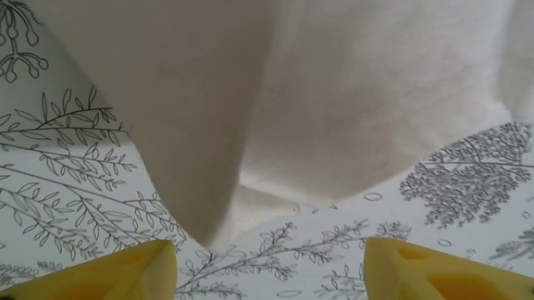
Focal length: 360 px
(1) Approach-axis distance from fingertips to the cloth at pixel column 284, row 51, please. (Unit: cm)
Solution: 4.1 cm
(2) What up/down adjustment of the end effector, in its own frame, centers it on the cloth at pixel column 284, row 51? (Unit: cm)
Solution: up 4.3 cm
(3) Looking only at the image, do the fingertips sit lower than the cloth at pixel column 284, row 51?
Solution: yes
